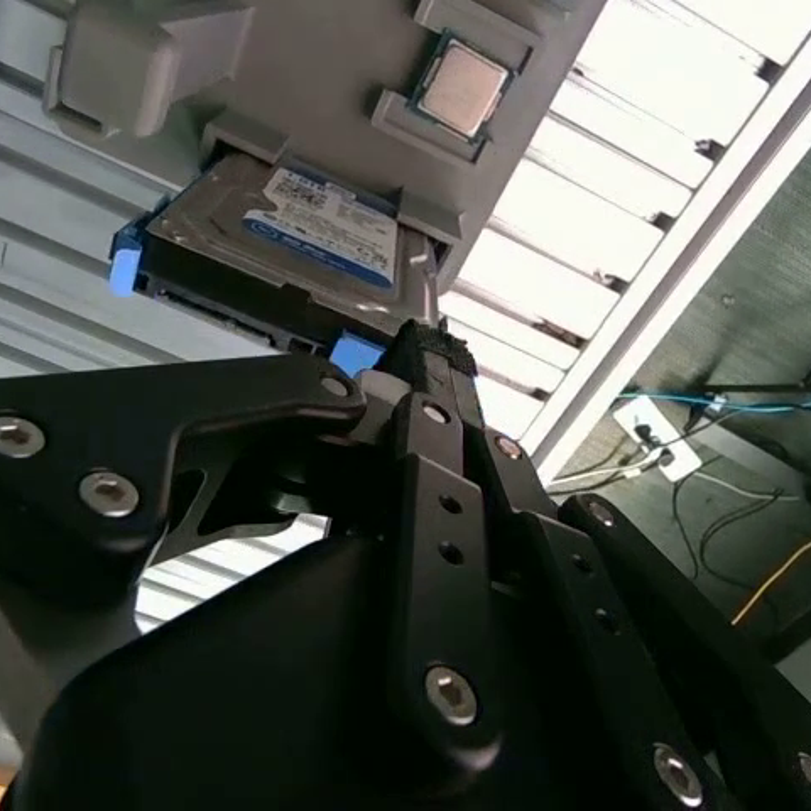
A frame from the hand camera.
Q: please estimate depth for the square silver chip
A: 302 millimeters
Q: Jaw opening for the square silver chip?
A: 34 millimeters
